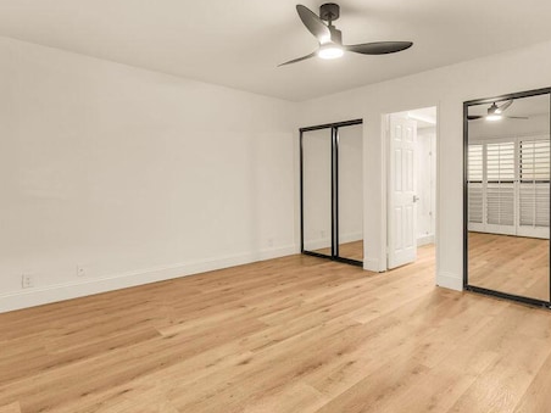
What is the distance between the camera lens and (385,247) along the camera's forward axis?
4886mm

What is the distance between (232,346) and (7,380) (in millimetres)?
1432

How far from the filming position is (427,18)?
284 cm

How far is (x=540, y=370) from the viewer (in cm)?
228

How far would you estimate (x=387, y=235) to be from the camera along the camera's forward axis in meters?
4.91

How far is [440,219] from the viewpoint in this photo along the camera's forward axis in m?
4.10

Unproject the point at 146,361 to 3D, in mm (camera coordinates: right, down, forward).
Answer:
(-903, 1093, 2668)

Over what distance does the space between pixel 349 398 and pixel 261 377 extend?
59 centimetres

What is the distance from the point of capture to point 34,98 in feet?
12.4

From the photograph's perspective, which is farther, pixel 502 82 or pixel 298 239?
pixel 298 239

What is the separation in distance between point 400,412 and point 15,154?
4.05m

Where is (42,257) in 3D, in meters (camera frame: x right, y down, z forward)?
(-2.39, 0.51, 3.89)

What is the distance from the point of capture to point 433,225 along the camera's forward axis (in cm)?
677

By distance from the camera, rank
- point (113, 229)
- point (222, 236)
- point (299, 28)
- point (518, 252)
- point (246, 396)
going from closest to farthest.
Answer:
1. point (246, 396)
2. point (299, 28)
3. point (518, 252)
4. point (113, 229)
5. point (222, 236)

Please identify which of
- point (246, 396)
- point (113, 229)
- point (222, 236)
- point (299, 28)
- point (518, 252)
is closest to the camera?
point (246, 396)

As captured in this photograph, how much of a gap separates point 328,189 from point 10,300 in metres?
4.17

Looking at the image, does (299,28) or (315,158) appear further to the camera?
(315,158)

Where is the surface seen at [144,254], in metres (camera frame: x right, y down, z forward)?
(-1.61, 0.57, 4.57)

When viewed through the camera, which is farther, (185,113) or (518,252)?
(185,113)

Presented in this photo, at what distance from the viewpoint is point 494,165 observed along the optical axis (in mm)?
3733

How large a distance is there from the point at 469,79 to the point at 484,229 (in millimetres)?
1711

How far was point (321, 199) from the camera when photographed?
19.2 feet

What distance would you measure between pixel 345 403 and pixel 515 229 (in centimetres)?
290
